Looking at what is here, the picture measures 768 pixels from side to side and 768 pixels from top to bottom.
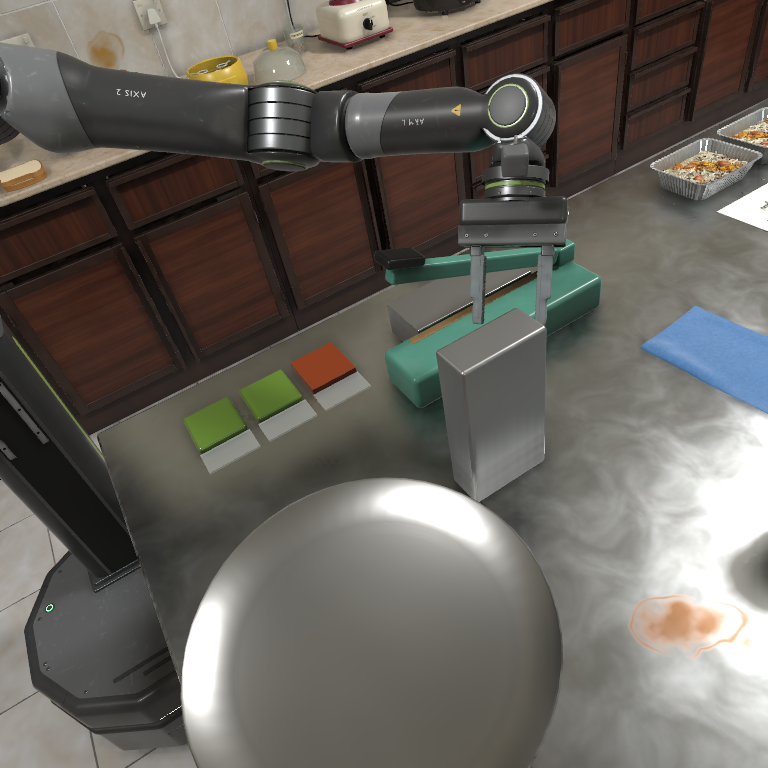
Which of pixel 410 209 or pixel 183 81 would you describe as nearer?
pixel 183 81

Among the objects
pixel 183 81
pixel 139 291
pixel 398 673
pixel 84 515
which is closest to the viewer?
pixel 398 673

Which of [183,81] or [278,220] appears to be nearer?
[183,81]

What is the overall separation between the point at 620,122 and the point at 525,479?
8.256 feet

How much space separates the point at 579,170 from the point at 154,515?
250.2 cm

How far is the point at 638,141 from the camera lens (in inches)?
109.97

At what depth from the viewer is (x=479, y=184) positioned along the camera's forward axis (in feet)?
8.002

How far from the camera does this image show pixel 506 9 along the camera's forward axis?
209.2 centimetres

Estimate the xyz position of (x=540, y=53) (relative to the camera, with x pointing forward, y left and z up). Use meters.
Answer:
(2.272, -0.577, 1.218)

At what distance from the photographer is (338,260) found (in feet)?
7.521

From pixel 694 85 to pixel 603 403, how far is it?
106.21 inches

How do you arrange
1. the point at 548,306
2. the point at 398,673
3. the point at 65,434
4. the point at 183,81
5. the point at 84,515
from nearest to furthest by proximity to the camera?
the point at 398,673 → the point at 183,81 → the point at 548,306 → the point at 65,434 → the point at 84,515

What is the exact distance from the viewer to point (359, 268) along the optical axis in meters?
2.362

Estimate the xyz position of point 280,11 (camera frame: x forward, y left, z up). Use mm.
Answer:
(2238, 376, 1353)

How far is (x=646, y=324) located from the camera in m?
0.851

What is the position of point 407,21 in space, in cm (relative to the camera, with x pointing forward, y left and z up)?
(219.3, -8.4, 129.0)

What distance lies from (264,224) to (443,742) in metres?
1.938

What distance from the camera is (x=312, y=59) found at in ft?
6.721

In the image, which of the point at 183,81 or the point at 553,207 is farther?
the point at 183,81

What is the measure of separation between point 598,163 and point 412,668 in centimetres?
279.0

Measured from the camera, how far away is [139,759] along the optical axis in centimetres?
135.6

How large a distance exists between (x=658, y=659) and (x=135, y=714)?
1056mm

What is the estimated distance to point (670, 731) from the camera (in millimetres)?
499
